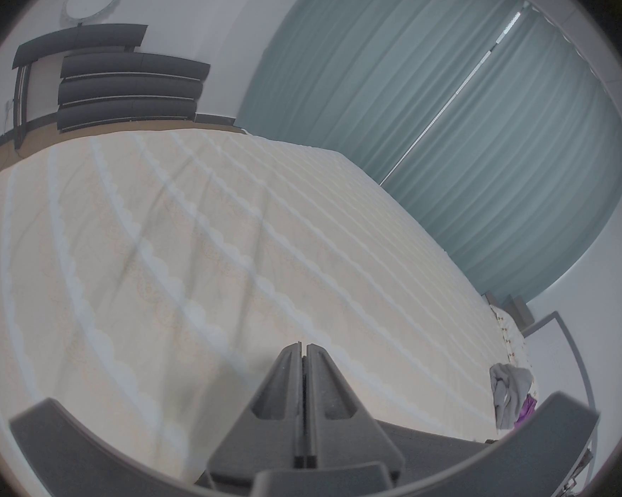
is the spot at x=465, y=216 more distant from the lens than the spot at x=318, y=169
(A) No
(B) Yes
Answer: B
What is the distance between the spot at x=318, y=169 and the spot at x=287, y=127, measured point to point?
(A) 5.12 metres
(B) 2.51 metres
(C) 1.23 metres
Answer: C
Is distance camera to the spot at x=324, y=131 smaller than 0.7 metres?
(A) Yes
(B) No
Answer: B
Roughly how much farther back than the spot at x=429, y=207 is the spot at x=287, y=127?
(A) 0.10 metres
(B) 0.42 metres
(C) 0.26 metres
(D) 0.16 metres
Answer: C
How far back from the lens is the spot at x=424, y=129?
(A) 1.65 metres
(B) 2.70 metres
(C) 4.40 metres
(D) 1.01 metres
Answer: D
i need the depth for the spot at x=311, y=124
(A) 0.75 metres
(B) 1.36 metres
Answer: B
